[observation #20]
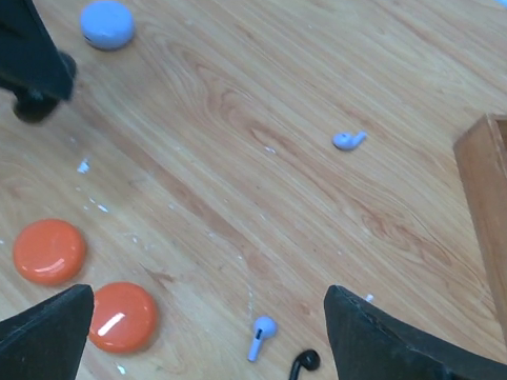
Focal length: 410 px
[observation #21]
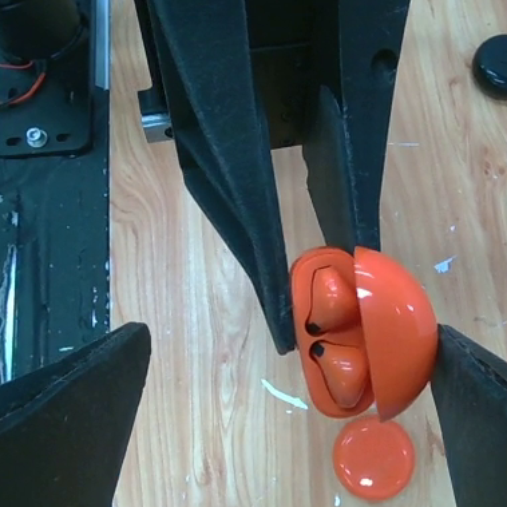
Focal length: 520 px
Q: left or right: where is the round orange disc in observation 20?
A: left
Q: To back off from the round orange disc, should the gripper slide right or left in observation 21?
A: left
